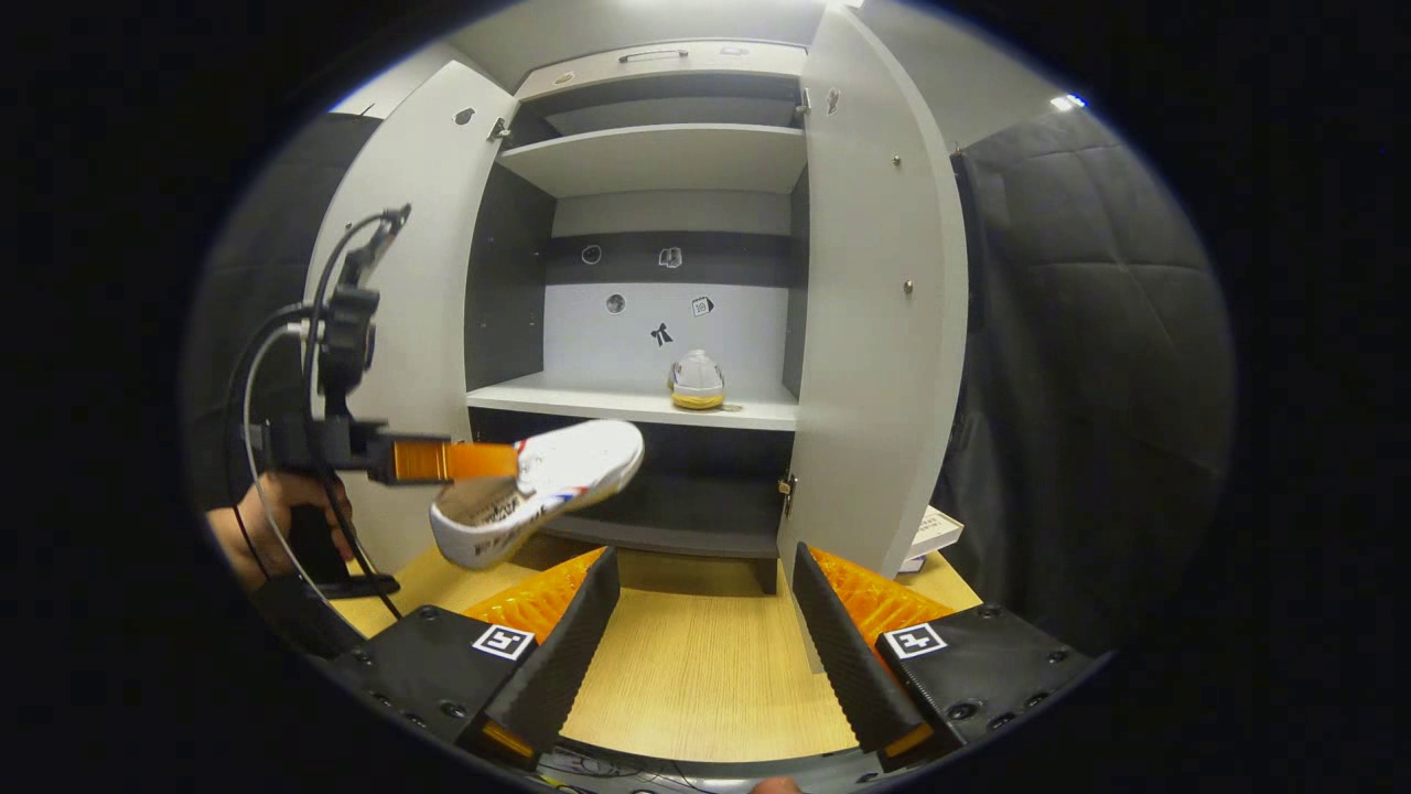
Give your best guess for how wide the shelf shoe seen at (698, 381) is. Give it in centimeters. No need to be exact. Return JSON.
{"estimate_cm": 7}
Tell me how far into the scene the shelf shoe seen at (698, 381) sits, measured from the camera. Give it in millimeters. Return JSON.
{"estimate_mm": 413}
